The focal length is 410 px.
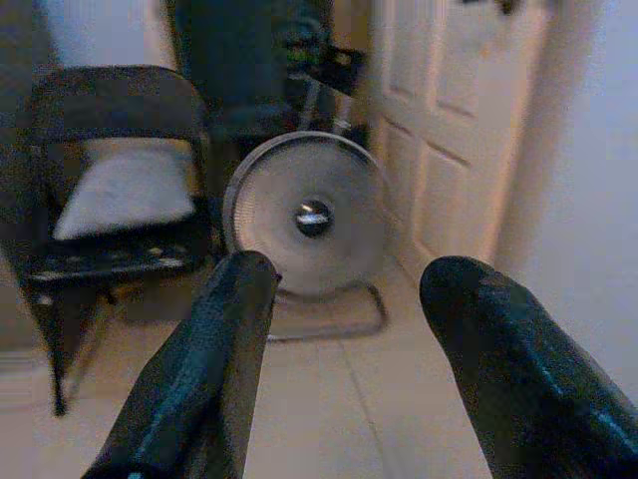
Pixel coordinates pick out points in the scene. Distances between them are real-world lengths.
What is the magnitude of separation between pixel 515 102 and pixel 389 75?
55.8 centimetres

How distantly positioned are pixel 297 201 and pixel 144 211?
1.152 feet

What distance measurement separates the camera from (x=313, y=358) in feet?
3.37

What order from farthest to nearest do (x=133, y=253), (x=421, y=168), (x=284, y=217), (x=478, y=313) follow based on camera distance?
1. (x=421, y=168)
2. (x=284, y=217)
3. (x=133, y=253)
4. (x=478, y=313)

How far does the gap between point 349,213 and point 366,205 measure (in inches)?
1.91

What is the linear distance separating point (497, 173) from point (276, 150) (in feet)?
1.72

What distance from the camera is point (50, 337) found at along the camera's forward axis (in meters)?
0.90

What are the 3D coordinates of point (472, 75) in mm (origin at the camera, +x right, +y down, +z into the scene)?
(346, -364, 914)

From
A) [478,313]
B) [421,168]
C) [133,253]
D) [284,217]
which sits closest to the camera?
[478,313]

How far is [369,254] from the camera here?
3.384 ft

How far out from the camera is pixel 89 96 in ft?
3.02

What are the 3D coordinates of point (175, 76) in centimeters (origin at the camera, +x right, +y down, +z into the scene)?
(-33.8, -37.3, 94.3)

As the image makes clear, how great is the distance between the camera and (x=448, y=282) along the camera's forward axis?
0.09 meters

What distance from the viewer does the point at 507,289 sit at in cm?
7.6

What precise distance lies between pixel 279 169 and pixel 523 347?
97.2cm

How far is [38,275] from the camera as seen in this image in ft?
2.63

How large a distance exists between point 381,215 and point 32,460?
920 mm

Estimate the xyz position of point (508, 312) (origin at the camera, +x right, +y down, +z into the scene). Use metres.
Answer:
(0.033, 0.014, 0.071)

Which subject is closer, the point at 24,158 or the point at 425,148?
the point at 24,158

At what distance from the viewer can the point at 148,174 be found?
0.91 meters

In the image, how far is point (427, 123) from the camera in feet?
3.64

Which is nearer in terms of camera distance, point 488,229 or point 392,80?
point 488,229

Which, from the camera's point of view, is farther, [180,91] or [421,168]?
[421,168]
